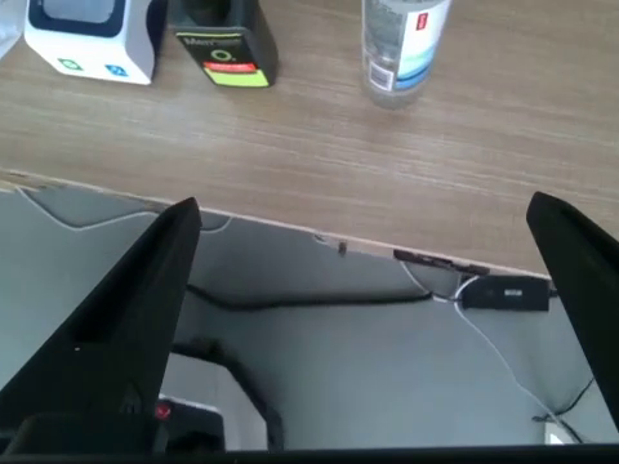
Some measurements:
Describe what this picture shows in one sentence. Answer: Seen from above between two black gripper fingers, a table holds a white device, a dark bottle with a colourful label and a clear container, with cables and other equipment beyond its edge over a grey floor.
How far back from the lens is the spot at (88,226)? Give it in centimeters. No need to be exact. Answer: roughly 112 cm
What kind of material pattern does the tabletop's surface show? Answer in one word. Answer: Wood
